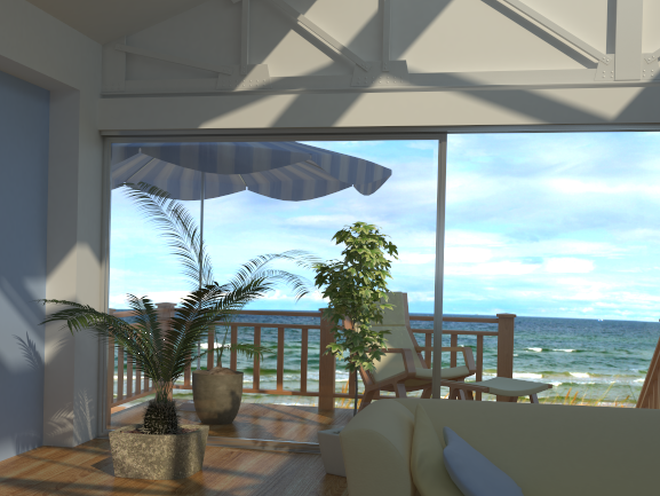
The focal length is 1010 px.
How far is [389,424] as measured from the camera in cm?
330

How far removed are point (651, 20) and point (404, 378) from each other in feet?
8.22

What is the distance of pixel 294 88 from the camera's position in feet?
20.7

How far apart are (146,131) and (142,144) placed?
126mm

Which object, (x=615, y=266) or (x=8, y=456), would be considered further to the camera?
(x=615, y=266)

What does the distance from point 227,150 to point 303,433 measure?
1847 millimetres

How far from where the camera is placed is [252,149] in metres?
6.42

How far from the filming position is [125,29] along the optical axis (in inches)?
251

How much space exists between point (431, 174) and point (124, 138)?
6.51 feet

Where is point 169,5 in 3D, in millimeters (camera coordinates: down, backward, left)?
(-1502, -6278, 993)

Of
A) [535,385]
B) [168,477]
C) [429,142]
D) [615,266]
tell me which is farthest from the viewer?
[615,266]

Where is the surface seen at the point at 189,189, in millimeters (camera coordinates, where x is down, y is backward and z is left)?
(-375, -6474, 903)

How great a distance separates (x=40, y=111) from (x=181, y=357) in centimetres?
183

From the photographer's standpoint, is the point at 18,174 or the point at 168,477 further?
the point at 18,174

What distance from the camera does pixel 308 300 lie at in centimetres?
633

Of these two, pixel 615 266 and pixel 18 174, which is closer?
pixel 18 174

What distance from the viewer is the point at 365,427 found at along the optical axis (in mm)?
3128

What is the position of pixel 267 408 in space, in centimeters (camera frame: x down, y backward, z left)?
(101, -636, 40)

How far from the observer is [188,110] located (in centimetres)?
636

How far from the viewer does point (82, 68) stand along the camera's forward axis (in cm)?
620

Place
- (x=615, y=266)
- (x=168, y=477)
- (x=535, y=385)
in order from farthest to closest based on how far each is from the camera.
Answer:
(x=615, y=266) → (x=535, y=385) → (x=168, y=477)

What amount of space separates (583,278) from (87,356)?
25.1 feet

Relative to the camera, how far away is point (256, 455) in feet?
20.0
